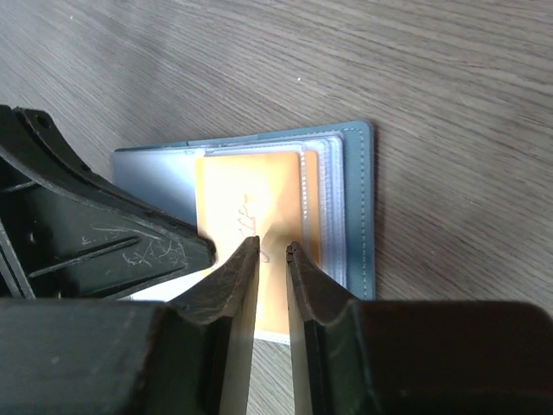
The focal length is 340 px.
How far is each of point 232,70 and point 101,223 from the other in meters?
0.104

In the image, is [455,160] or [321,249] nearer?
[455,160]

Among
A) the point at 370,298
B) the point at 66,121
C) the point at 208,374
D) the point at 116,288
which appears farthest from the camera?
the point at 66,121

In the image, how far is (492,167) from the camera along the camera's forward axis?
0.386 feet

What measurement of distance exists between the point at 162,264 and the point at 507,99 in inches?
6.15

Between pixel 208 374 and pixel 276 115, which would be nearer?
pixel 208 374

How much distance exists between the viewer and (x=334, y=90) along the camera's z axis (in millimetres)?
150

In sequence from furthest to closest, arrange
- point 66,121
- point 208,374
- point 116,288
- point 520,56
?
point 66,121, point 116,288, point 520,56, point 208,374

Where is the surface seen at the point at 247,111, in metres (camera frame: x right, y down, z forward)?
(-0.016, -0.050, 0.179)

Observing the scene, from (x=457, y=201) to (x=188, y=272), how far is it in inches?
4.81

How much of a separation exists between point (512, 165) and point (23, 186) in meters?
0.194

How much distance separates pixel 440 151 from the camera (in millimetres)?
127

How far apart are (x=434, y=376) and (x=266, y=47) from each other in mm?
170

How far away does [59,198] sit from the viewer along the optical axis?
153mm

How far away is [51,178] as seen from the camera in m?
0.146

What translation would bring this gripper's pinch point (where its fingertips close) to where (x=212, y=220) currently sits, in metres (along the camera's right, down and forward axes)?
(-0.029, -0.011, 0.018)

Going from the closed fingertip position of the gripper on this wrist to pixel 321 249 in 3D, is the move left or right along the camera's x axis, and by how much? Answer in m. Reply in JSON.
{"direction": "right", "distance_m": 0.022}

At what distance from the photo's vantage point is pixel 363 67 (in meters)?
0.142

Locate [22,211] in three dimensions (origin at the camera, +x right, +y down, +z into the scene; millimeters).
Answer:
(-114, 2, 150)

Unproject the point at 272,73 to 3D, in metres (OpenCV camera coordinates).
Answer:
(-0.003, -0.066, 0.168)

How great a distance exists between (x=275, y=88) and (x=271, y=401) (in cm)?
16.4

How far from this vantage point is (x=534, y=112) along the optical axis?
0.110 metres

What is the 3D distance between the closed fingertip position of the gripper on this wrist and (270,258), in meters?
0.008

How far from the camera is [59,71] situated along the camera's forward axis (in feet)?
0.980

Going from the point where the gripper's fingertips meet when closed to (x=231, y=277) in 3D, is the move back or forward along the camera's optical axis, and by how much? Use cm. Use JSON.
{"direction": "back", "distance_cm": 5.1}

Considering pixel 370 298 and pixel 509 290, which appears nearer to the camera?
pixel 509 290

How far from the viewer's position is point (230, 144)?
169mm
